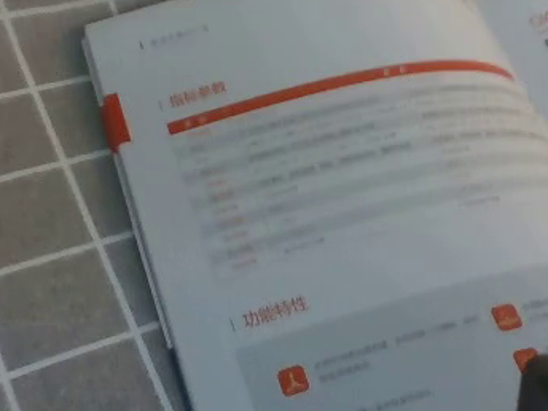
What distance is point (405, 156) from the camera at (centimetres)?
43.6
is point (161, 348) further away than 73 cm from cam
no
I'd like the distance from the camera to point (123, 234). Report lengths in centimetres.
38.2
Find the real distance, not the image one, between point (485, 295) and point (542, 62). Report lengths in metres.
0.143
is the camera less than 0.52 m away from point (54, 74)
yes
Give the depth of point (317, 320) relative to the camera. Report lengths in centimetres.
37.8
